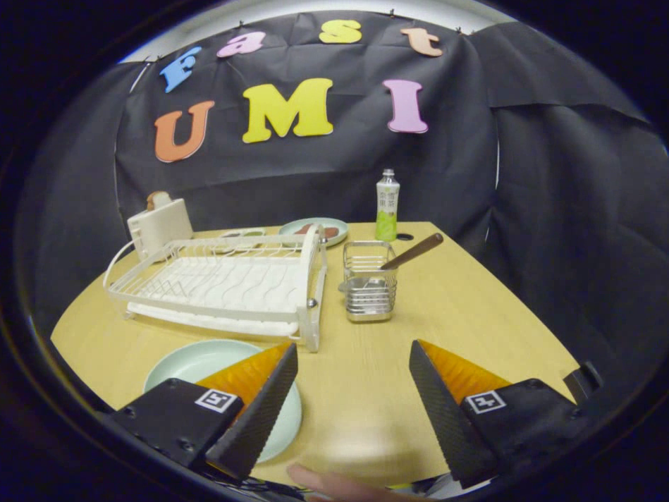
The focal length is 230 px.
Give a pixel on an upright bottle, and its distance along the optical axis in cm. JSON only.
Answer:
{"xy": [387, 206], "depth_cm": 57.2}

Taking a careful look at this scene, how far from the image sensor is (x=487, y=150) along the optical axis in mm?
723

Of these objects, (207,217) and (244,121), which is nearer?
(244,121)

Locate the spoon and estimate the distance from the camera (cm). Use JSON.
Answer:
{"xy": [411, 253], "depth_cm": 23.9}

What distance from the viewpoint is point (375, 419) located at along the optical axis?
159mm

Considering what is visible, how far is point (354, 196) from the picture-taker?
0.841m

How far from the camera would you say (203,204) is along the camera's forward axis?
2.721ft

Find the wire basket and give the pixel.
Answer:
(369, 290)

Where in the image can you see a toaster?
(159, 223)

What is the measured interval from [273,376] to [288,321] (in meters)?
0.149

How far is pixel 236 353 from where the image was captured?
0.253 m

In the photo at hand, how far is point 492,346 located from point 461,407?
24.6cm

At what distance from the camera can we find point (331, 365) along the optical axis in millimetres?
243

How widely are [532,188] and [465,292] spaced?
653mm

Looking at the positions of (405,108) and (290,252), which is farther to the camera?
(405,108)

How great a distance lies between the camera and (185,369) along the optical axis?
0.701ft

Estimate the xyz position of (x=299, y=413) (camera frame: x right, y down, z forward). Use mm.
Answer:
(-41, 184, 167)

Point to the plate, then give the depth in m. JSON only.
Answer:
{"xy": [196, 364], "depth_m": 0.227}

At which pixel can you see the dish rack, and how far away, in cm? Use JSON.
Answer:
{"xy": [217, 283], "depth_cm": 42.5}

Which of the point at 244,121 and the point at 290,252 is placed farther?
the point at 244,121

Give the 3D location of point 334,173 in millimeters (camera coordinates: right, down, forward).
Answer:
(-5, -330, 803)

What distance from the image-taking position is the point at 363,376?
0.222 m

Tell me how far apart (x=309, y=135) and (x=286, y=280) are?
0.638 meters
